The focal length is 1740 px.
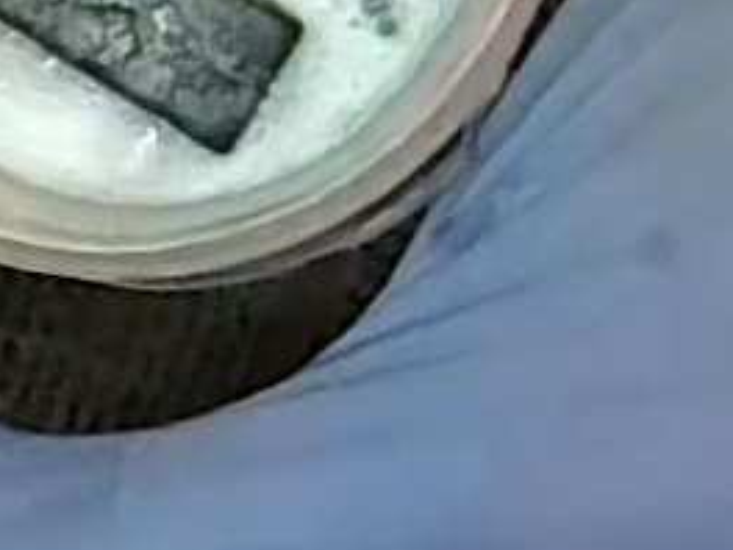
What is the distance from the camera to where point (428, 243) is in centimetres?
62.7

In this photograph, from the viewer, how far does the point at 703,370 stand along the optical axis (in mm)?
552

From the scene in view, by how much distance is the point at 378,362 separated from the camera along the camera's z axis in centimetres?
59.3

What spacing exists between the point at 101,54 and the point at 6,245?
115mm

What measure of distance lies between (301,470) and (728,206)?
0.169m

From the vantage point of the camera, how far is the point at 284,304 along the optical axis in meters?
0.886

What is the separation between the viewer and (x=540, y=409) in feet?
1.884

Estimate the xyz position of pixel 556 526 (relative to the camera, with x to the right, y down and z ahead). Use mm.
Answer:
(62, 82, 569)

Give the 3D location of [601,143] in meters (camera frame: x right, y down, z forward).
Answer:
(0.078, -0.044, 0.578)

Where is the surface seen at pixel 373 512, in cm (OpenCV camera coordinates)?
(0.2, 8.0, 58.7)

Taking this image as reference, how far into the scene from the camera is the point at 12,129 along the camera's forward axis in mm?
668

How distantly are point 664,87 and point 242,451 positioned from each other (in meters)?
0.188

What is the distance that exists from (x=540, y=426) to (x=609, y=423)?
23mm

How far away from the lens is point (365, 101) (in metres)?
0.680

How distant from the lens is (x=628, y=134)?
572mm

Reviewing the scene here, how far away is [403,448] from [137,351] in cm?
33.8

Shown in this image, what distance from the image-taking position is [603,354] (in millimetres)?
566

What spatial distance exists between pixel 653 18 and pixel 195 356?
0.390 meters
